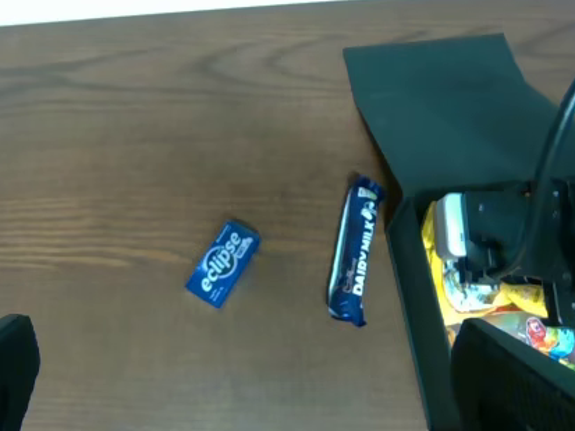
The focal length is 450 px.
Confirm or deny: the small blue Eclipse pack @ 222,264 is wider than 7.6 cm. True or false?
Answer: False
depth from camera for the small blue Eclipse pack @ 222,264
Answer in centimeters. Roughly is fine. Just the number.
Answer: 43
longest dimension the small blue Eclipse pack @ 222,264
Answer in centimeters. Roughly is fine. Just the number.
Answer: 8
